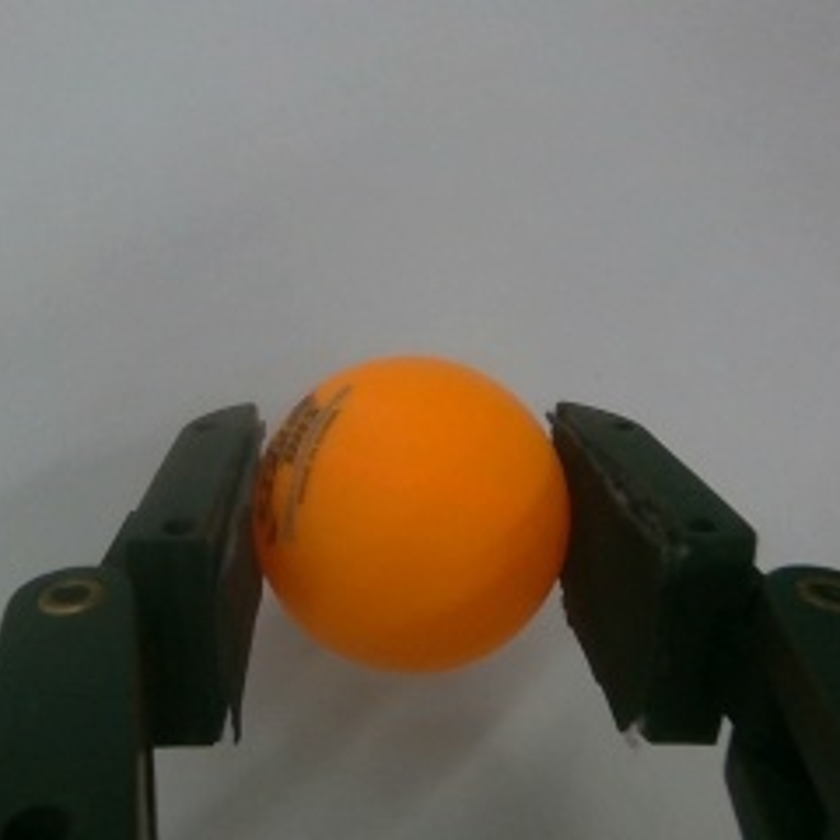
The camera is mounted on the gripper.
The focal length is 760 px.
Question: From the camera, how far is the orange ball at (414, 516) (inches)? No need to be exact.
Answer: 3 inches.

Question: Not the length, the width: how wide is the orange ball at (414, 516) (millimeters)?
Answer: 32 millimeters wide.

